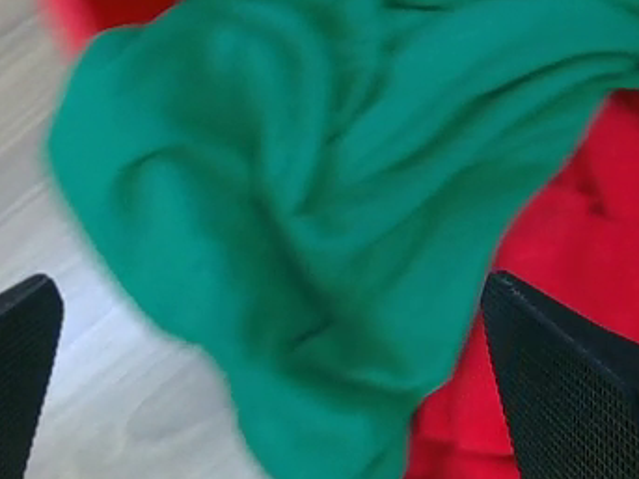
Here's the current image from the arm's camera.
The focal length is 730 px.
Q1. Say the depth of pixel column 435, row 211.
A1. 26.2 cm

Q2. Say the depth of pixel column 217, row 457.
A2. 36.0 cm

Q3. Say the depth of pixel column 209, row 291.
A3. 25.4 cm

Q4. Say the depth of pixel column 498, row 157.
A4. 26.0 cm

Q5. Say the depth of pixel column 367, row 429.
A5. 25.8 cm

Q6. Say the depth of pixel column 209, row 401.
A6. 35.7 cm

